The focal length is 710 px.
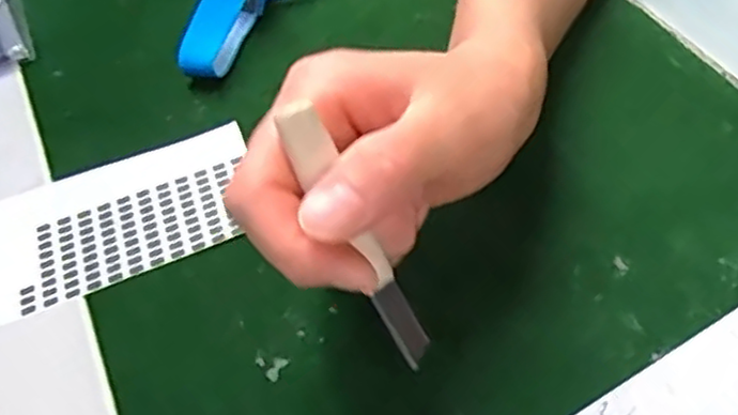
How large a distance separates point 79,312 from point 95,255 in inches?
1.02

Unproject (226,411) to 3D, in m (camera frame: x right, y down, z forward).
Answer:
(-0.049, 0.072, 0.262)

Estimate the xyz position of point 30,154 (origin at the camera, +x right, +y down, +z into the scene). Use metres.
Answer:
(-0.180, -0.030, 0.409)

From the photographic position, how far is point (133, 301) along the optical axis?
0.976 feet

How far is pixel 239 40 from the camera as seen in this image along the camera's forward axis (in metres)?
0.385

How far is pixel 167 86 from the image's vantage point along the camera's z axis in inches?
14.55

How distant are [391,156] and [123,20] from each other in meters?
0.272

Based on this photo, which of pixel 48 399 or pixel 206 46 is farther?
pixel 206 46

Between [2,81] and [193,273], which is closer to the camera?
[193,273]

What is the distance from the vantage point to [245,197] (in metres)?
0.197

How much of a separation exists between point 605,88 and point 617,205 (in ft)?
0.222

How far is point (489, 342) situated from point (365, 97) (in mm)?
106

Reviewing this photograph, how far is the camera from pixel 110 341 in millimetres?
287

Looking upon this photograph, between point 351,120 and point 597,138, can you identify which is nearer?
point 351,120

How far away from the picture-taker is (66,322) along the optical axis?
29.5cm

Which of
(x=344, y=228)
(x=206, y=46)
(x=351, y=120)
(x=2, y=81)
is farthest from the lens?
(x=2, y=81)

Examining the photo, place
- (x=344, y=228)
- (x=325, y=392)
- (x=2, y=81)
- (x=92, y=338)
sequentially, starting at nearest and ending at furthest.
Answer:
1. (x=344, y=228)
2. (x=325, y=392)
3. (x=92, y=338)
4. (x=2, y=81)

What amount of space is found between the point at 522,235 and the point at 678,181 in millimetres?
73

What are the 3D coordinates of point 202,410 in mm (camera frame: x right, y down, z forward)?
(-57, 72, 265)

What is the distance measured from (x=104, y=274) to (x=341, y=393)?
4.50 inches

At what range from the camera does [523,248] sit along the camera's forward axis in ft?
0.914

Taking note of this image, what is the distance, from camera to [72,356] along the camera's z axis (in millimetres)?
285

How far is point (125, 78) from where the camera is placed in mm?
376
